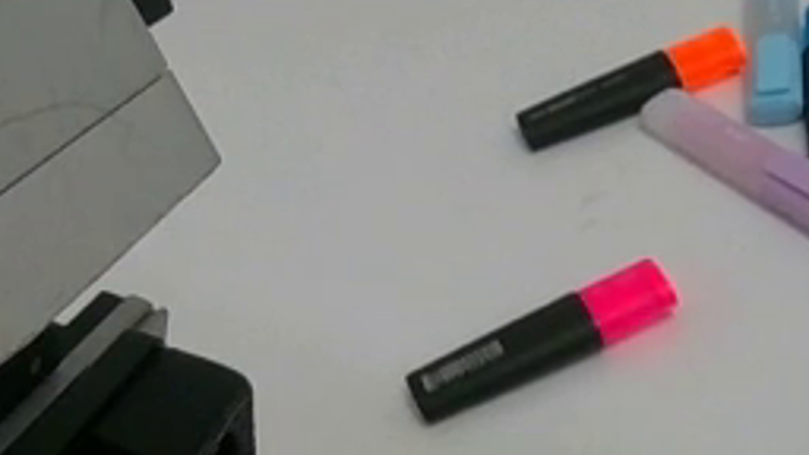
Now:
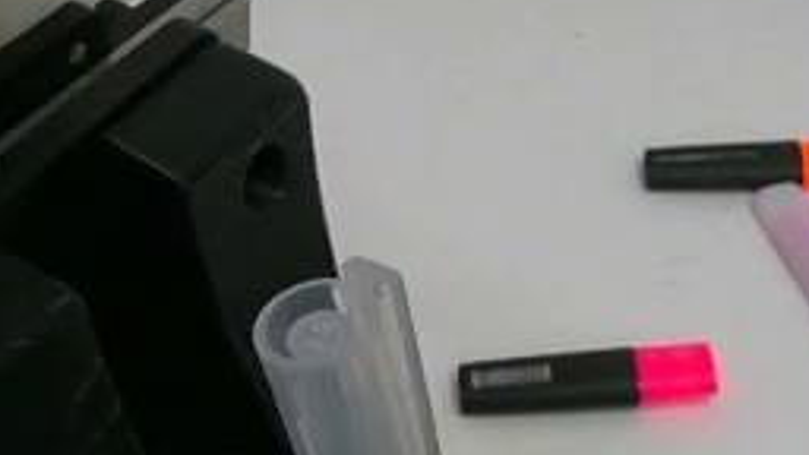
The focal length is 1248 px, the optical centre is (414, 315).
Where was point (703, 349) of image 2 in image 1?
[646, 266]
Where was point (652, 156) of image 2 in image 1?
[525, 118]
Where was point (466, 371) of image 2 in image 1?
[414, 379]
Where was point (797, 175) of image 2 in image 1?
[674, 80]
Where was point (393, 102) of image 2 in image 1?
[255, 168]
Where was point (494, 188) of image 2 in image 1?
[382, 205]
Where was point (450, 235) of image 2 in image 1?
[353, 263]
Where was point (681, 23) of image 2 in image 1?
out of view
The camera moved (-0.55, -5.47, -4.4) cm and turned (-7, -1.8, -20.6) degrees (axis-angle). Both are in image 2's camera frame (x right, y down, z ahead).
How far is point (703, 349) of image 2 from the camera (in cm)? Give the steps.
Same point in image 1: (646, 266)
Lens distortion: small
Corrected for the turn = (646, 266) rotated by (7, 1.8, 20.6) degrees = (718, 208)
Shift in y = 208 - 349 = -141 px
Pixels from centre = 208 - 315 = -107 px
Depth = (focal length * move down - pixels from centre * move ahead) / shift = (1248 * (-5.47) - (-107) * (-4.4)) / (-141) = (-6826.56 - 470.8) / (-141) = -7297.36 / (-141) = 51.8 cm
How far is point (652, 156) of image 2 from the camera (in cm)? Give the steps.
Same point in image 1: (525, 118)
Lens distortion: small
Corrected for the turn = (525, 118) rotated by (7, 1.8, 20.6) degrees = (659, 21)
Shift in y = 21 - 156 = -135 px
Pixels from centre = 21 - 315 = -294 px
Depth = (focal length * move down - pixels from centre * move ahead) / shift = (1248 * (-5.47) - (-294) * (-4.4)) / (-135) = (-6826.56 - 1293.6) / (-135) = -8120.16 / (-135) = 60.1 cm
